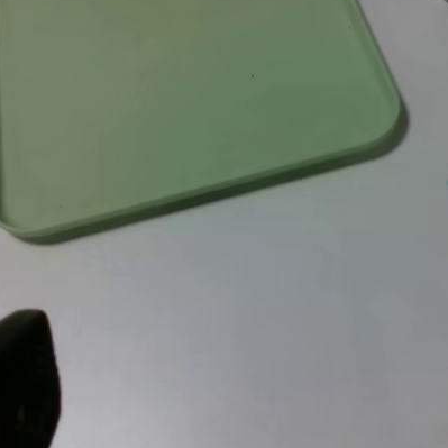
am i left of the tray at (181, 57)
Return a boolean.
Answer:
False
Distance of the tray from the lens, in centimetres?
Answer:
From the lens, the tray is about 48.2 centimeters away.
